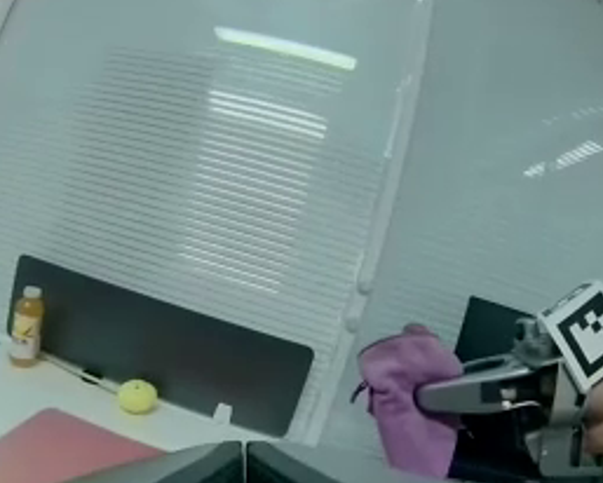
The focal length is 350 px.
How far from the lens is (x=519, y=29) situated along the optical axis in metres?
0.900

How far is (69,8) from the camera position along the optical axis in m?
0.835

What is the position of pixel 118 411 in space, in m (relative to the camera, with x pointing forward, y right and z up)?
(0.643, -0.386, -0.366)

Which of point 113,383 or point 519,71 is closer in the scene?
point 113,383

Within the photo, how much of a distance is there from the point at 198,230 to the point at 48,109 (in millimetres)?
573

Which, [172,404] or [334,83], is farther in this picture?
[334,83]

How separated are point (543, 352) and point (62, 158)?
1037mm

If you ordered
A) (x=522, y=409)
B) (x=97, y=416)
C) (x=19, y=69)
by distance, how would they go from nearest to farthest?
(x=522, y=409) < (x=97, y=416) < (x=19, y=69)

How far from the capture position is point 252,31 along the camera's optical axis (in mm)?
856

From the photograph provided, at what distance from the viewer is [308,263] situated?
0.814 metres

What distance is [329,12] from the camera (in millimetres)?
871

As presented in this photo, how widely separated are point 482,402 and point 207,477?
286 mm

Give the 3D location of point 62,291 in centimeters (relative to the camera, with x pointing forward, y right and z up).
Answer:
(74.3, -58.4, -11.8)

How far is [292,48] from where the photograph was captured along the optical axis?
857mm

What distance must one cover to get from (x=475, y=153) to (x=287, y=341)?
0.648m

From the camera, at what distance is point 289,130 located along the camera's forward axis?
2.750 feet

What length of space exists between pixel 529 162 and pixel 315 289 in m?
0.649

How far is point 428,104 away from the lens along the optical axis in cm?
86.2

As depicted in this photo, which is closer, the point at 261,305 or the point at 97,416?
the point at 97,416

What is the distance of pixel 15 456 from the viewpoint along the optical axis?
385 millimetres

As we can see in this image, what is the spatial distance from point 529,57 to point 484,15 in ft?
0.557

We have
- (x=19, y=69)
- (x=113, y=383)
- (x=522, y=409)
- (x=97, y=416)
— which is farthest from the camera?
(x=19, y=69)

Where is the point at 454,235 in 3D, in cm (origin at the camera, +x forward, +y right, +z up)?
(84.0, 36.7, 1.7)
